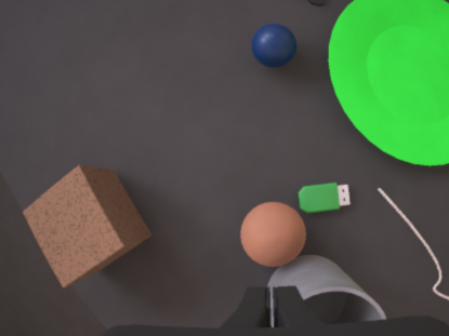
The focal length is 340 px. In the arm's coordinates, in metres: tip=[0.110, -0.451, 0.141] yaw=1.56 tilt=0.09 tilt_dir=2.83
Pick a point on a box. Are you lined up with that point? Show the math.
Box: at (84, 223)
Going straight down, the gripper lands at: (265, 252)
Offset right in the picture ≈ -0.145 m
Offset up in the picture ≈ 0.028 m
Picture right, in the arm's axes = (cos(yaw), sin(yaw)) = (cos(1.56), sin(1.56)) = (0.011, 1.000)
Picture up, in the arm's axes = (-sin(yaw), cos(yaw)) = (-1.000, 0.011)
Move = offset right × picture right + offset up × picture up = -0.145 × (0.011, 1.000) + 0.028 × (-1.000, 0.011) = (-0.030, -0.145) m
New position = tip + move = (0.110, -0.451) + (-0.030, -0.145) = (0.080, -0.596) m
Length of the move = √((-0.030)² + (-0.145)²) = 0.148 m
Lined up (within 0.02 m)? 0.148 ≥ 0.02, so no
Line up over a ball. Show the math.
Ball: at (273, 233)
Going straight down, the gripper lands at: (265, 252)
Offset right in the picture ≈ 0.007 m
Offset up in the picture ≈ 0.015 m
Picture right, in the arm's axes = (cos(yaw), sin(yaw)) = (cos(1.56), sin(1.56)) = (0.011, 1.000)
Picture up, in the arm's axes = (-sin(yaw), cos(yaw)) = (-1.000, 0.011)
Move = offset right × picture right + offset up × picture up = 0.007 × (0.011, 1.000) + 0.015 × (-1.000, 0.011) = (-0.015, 0.007) m
New position = tip + move = (0.110, -0.451) + (-0.015, 0.007) = (0.095, -0.444) m
Length of the move = √((-0.015)² + 0.007²) = 0.017 m
Lined up before the move (within 0.02 m)? 0.017 < 0.02, so yes
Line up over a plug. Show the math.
Plug: at (324, 197)
Going straight down, the gripper lands at: (265, 252)
Offset right in the picture ≈ 0.057 m
Offset up in the picture ≈ 0.042 m
Picture right, in the arm's axes = (cos(yaw), sin(yaw)) = (cos(1.56), sin(1.56)) = (0.011, 1.000)
Picture up, in the arm's axes = (-sin(yaw), cos(yaw)) = (-1.000, 0.011)
Move = offset right × picture right + offset up × picture up = 0.057 × (0.011, 1.000) + 0.042 × (-1.000, 0.011) = (-0.041, 0.057) m
New position = tip + move = (0.110, -0.451) + (-0.041, 0.057) = (0.069, -0.394) m
Length of the move = √((-0.041)² + 0.057²) = 0.070 m
Lined up before the move (within 0.02 m)? 0.070 ≥ 0.02, so no
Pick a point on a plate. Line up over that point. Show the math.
Plate: at (413, 75)
Going straight down, the gripper lands at: (265, 252)
Offset right in the picture ≈ 0.162 m
Offset up in the picture ≈ 0.167 m
Picture right, in the arm's axes = (cos(yaw), sin(yaw)) = (cos(1.56), sin(1.56)) = (0.011, 1.000)
Picture up, in the arm's axes = (-sin(yaw), cos(yaw)) = (-1.000, 0.011)
Move = offset right × picture right + offset up × picture up = 0.162 × (0.011, 1.000) + 0.167 × (-1.000, 0.011) = (-0.165, 0.164) m
New position = tip + move = (0.110, -0.451) + (-0.165, 0.164) = (-0.055, -0.287) m
Length of the move = √((-0.165)² + 0.164²) = 0.233 m
Lined up before the move (within 0.02 m)? 0.233 ≥ 0.02, so no
